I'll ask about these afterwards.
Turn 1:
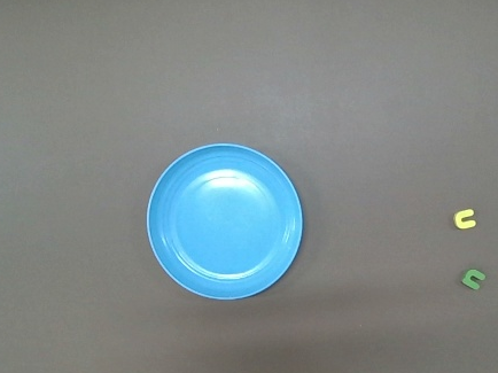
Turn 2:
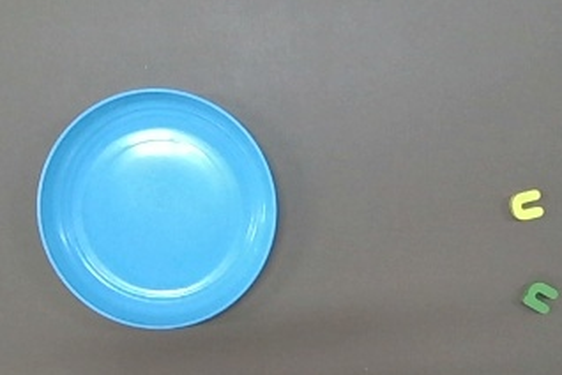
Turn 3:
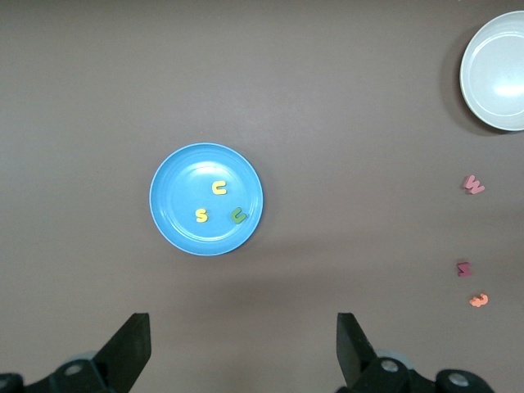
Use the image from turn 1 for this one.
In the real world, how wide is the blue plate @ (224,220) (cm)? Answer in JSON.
{"estimate_cm": 19.9}

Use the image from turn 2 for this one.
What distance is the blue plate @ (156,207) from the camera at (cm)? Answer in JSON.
{"estimate_cm": 58.0}

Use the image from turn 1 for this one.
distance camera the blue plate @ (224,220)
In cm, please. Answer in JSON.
{"estimate_cm": 58.0}

